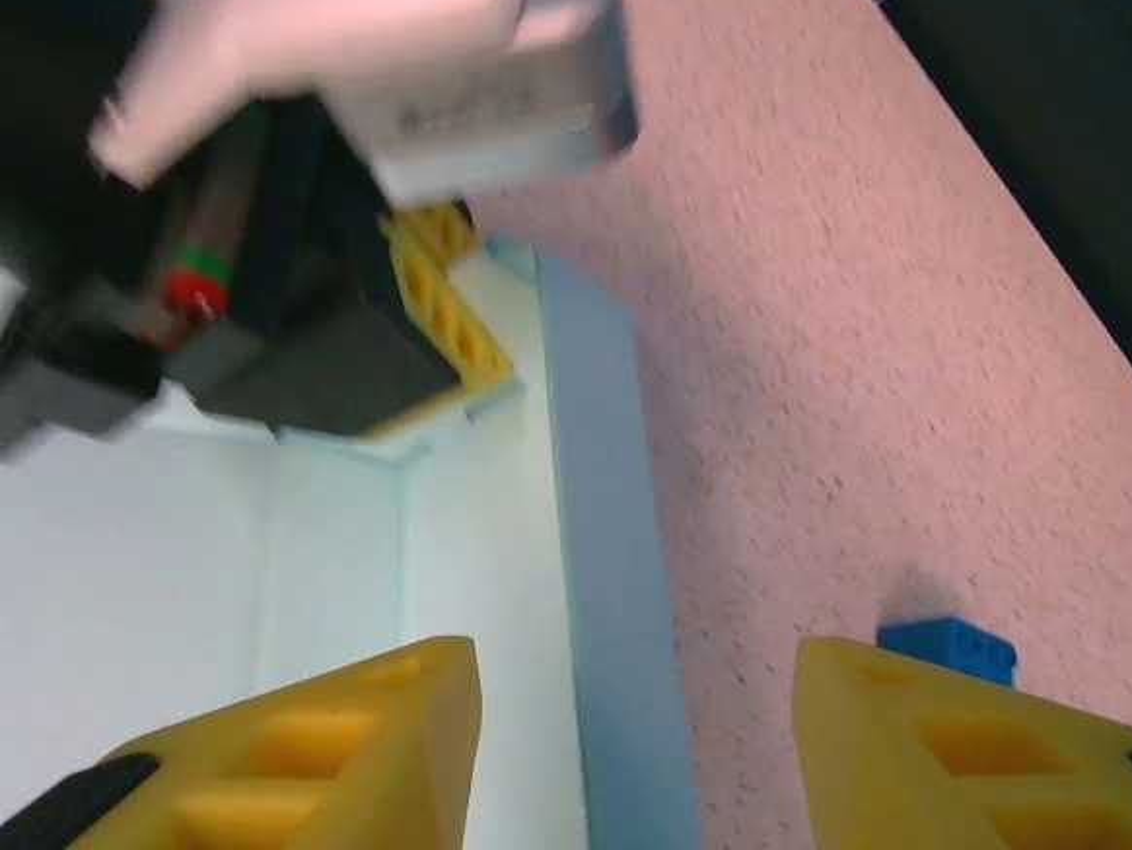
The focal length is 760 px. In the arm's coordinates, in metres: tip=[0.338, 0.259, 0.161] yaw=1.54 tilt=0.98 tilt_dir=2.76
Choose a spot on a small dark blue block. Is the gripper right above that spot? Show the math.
Small dark blue block: at (954, 644)
Spot straight below the gripper: (394, 715)
Error right in the image ~ 0.181 m
Error up in the image ~ 0.023 m
Image right, in the arm's axes = (cos(yaw), sin(yaw)) = (cos(1.54), sin(1.54)) = (0.031, 1.000)
Image up, in the arm's axes = (-sin(yaw), cos(yaw)) = (-1.000, 0.031)
Move = error right * image right + error up * image up = 0.181 * (0.031, 1.000) + 0.023 * (-1.000, 0.031) = (-0.017, 0.182) m
Target = tip + move = (0.338, 0.259) + (-0.017, 0.182) = (0.321, 0.441) m
Distance to move = sqrt((-0.017)**2 + 0.182**2) = 0.183 m
Lined up (within 0.02 m)? 0.183 >= 0.02, so no
